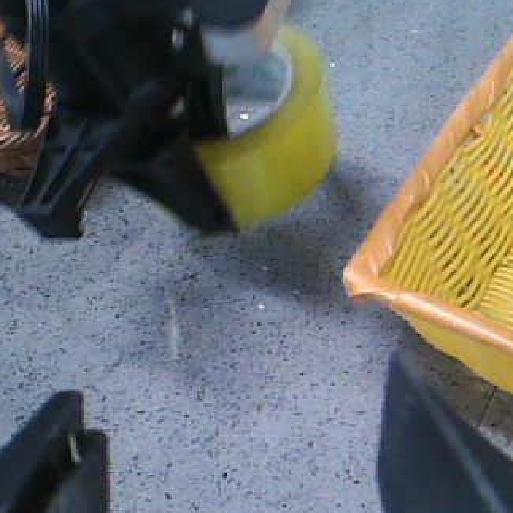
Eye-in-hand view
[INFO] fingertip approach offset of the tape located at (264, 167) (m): 0.248
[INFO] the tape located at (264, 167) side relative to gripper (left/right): right
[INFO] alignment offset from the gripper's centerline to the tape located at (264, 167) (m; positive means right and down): [0.015, 0.029]
